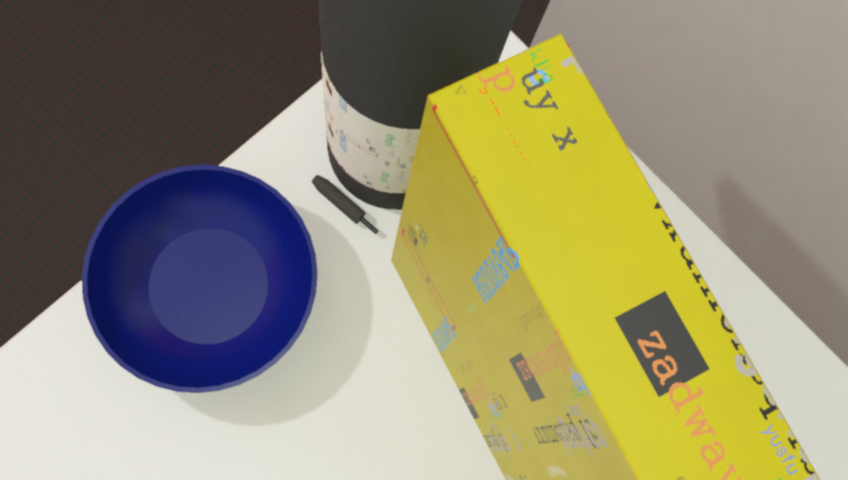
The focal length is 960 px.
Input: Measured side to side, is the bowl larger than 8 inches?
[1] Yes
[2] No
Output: 2
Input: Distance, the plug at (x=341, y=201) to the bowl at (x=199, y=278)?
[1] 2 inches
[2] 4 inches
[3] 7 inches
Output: 2
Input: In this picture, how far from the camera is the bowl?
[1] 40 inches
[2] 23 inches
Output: 2
